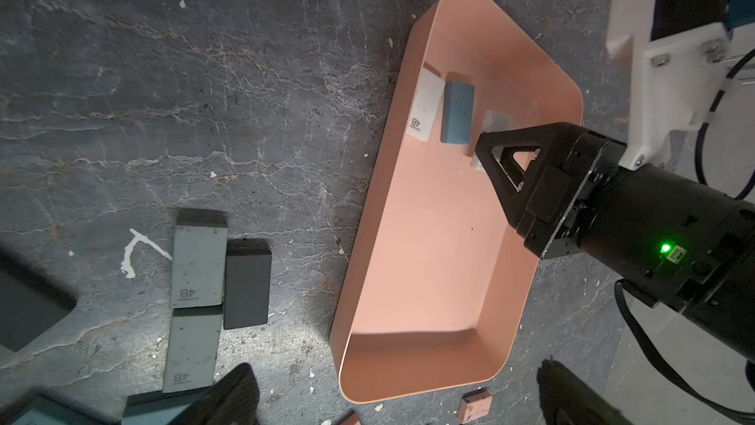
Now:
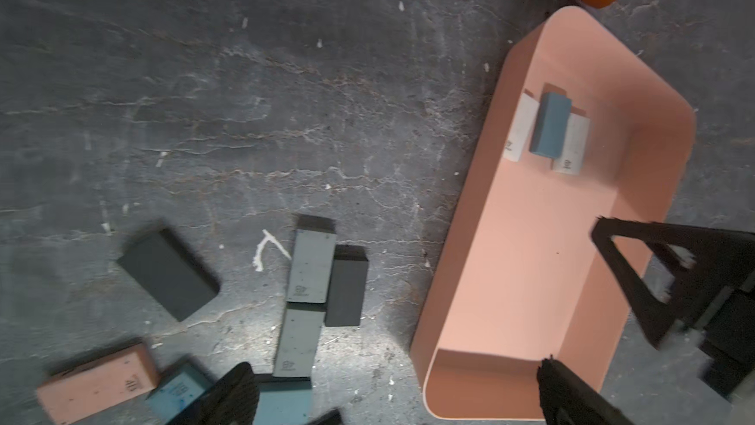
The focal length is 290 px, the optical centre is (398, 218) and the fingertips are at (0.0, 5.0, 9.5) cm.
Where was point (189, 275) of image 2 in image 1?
[23, 293]
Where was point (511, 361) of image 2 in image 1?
[433, 335]
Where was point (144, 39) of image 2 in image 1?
out of view
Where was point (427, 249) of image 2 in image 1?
[340, 235]
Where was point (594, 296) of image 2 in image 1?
[506, 267]
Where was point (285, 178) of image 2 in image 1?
[153, 167]
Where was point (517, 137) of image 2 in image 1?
[425, 116]
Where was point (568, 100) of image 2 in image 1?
[473, 80]
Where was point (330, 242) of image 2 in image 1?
[220, 237]
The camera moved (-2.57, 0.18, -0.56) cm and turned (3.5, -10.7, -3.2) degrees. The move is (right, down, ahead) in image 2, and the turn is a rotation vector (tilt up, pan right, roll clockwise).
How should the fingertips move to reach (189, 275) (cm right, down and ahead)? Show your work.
In image 1: (23, 293)
Lens distortion: small
Without the rotation = (23, 293) rotated by (-3.5, 10.7, 3.2) degrees = (134, 280)
Parallax in x = 134 − 189 = -55 px
Pixels from centre = 134 − 398 = -264 px
Depth = (focal length × move right − pixels from centre × move ahead) / parallax = (290 × (-2.57) − (-264) × (-0.56)) / (-55) = (-745.3 − 147.84) / (-55) = -893.14 / (-55) = 16.2 cm
Right of the camera ≈ -11.7 cm
Down from the camera ≈ 3.0 cm
From the fingertips = (right, down, depth) − fingertips = (-11.7, 3.0, 16.2) − (0.0, 5.0, 9.5) = (-11.7, -2.0, 6.7) cm
If I closed now, would that point be between the fingertips? no
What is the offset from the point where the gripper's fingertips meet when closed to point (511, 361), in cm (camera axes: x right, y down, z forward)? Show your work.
In image 1: (433, 335)
Lens distortion: small
Without the rotation = (433, 335) rotated by (-3.5, 10.7, 3.2) degrees = (484, 365)
Parallax in x = 484 − 511 = -27 px
Pixels from centre = 484 − 398 = 86 px
Depth = (focal length × move right − pixels from centre × move ahead) / parallax = (290 × (-2.57) − 86 × (-0.56)) / (-27) = (-745.3 − (-48.16)) / (-27) = -697.14 / (-27) = 25.8 cm
Right of the camera ≈ 10.0 cm
Down from the camera ≈ 11.9 cm
From the fingertips = (right, down, depth) − fingertips = (10.0, 11.9, 25.8) − (0.0, 5.0, 9.5) = (10.0, 6.9, 16.3) cm
If I closed now, would that point be between the fingertips? no
